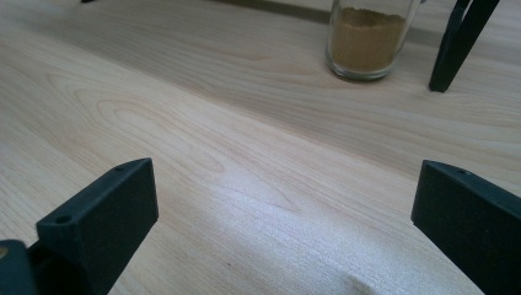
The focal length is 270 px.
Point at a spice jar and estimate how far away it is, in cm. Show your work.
Location: (370, 23)
Opposite edges: (328, 39), (403, 39)
Span in the image = 403 - 328 = 75 px
Real span ≈ 8.0 cm
Depth = focal length × real span / span in the image = 270 × 8.0 / 75 = 28.8 cm
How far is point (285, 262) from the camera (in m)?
0.173
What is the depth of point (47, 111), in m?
0.279
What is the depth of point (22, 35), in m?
0.405
